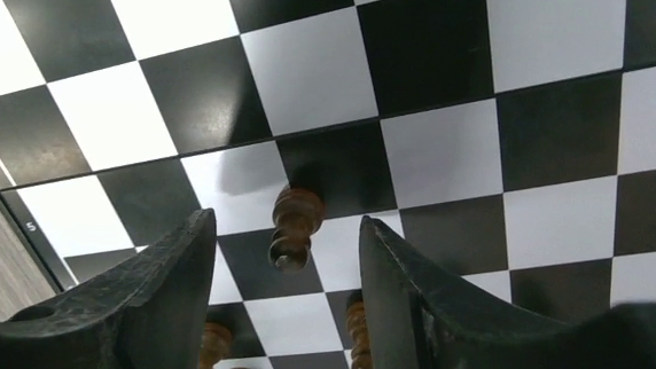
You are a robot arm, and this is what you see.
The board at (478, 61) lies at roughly 5 inches from the camera.
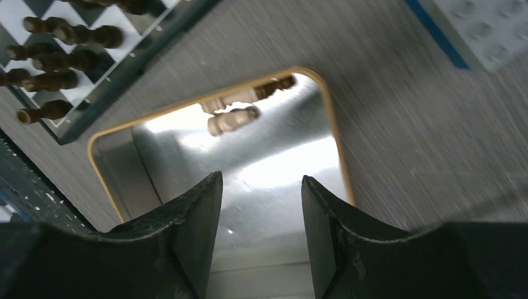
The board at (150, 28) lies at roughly 8 inches from the camera.
